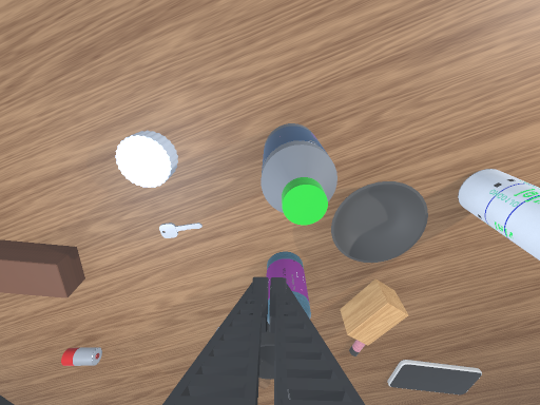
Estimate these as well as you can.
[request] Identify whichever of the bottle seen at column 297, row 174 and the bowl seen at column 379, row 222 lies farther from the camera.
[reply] bowl
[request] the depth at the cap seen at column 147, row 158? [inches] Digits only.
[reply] 10.5
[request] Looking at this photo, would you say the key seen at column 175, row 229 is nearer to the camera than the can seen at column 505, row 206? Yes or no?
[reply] no
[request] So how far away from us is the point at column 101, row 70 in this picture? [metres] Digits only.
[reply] 0.252
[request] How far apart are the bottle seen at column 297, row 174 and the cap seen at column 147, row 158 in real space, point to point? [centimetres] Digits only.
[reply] 17.3
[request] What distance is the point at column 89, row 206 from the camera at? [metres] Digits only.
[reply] 0.319
